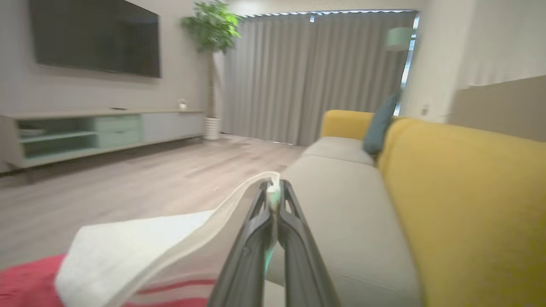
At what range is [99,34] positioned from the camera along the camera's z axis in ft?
6.22

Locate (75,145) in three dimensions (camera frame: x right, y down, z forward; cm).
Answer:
(-175.1, -22.6, 180.2)

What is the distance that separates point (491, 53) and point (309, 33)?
2.64 m

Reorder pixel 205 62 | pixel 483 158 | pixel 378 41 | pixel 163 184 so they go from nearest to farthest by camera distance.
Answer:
pixel 483 158 → pixel 163 184 → pixel 378 41 → pixel 205 62

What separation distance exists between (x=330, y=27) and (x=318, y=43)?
0.28 m

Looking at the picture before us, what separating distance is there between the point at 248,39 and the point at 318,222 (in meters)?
3.93

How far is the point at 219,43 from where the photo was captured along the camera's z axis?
2990 millimetres

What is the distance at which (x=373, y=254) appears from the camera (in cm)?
54.3

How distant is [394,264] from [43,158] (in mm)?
2317

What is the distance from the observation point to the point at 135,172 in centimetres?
186.5

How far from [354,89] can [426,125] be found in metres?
2.50

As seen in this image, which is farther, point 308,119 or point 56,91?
point 308,119

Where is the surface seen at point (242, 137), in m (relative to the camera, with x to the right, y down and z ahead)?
(-0.604, -0.650, 4.065)

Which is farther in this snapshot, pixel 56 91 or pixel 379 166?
pixel 56 91

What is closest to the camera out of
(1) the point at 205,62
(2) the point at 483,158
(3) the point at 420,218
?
(2) the point at 483,158

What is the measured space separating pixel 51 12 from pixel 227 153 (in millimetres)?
1974

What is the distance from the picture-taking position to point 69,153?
169.8 cm

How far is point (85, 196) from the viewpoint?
139.7 cm

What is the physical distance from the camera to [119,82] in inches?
88.31

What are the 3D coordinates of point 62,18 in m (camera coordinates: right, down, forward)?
(-1.738, -1.257, 1.603)

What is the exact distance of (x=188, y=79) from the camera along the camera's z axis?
313.6 centimetres

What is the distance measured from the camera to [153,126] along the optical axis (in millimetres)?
2325

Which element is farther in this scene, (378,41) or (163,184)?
(378,41)
